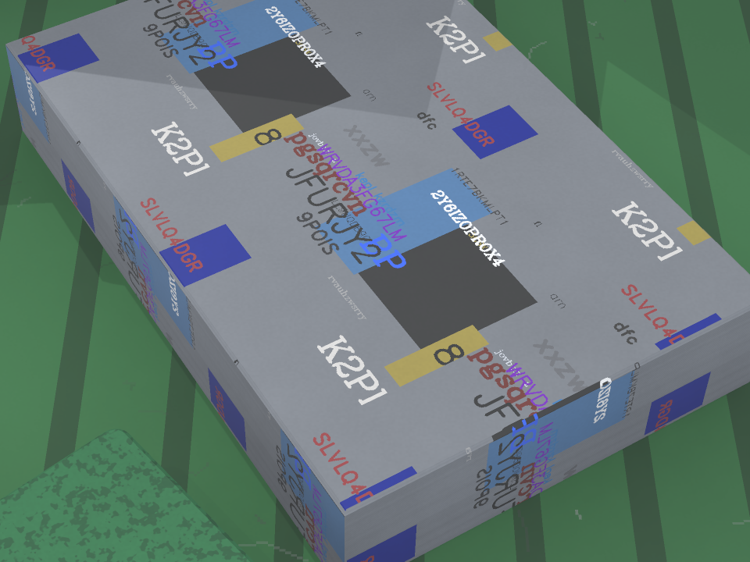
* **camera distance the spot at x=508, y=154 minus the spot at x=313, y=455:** 5.8 cm
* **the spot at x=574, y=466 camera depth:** 35.7 cm
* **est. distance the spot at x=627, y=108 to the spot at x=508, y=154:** 7.0 cm
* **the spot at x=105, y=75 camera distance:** 40.0 cm
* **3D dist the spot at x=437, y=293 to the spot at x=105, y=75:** 10.6 cm
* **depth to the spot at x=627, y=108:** 44.1 cm
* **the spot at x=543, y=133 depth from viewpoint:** 38.9 cm
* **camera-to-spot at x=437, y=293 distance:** 35.4 cm
